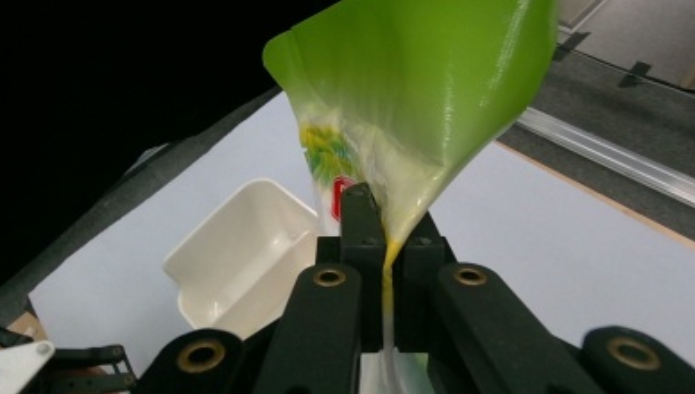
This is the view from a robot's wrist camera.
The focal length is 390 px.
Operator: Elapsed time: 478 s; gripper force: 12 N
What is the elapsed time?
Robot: The elapsed time is 478 s.
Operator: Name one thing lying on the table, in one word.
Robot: Container
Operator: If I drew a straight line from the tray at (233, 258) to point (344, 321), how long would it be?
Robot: 0.352 m.
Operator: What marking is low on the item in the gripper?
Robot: There is a small red mark with a white border near a yellow and green printed pattern.
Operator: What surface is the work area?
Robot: A white tabletop or board
